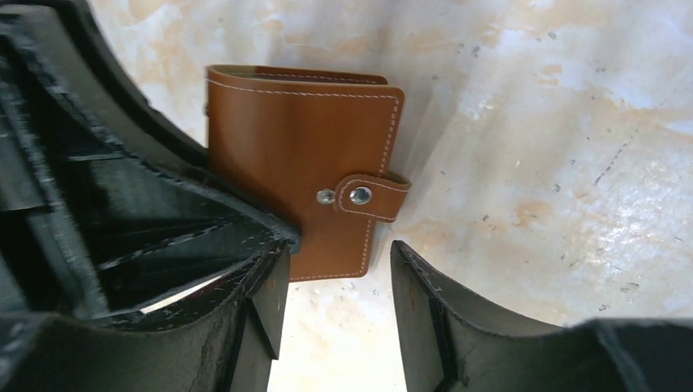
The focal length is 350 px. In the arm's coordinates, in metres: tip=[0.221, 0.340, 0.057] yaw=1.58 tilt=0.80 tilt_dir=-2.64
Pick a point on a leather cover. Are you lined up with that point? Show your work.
Leather cover: pixel (304, 122)
Spot straight below the gripper: (359, 232)
Gap right in the image ≈ -0.008 m
Gap up in the image ≈ 0.050 m
Image right, in the arm's axes = (cos(yaw), sin(yaw)) = (cos(1.58), sin(1.58)) = (-0.009, 1.000)
Image up, in the arm's axes = (-sin(yaw), cos(yaw)) = (-1.000, -0.009)
Move = gap right × image right + gap up × image up = -0.008 × (-0.009, 1.000) + 0.050 × (-1.000, -0.009) = (-0.050, -0.008) m
New position = tip + move = (0.221, 0.340) + (-0.050, -0.008) = (0.171, 0.332) m
Length of the move = √((-0.050)² + (-0.008)²) = 0.051 m
Lined up (within 0.02 m)? 0.051 ≥ 0.02, so no
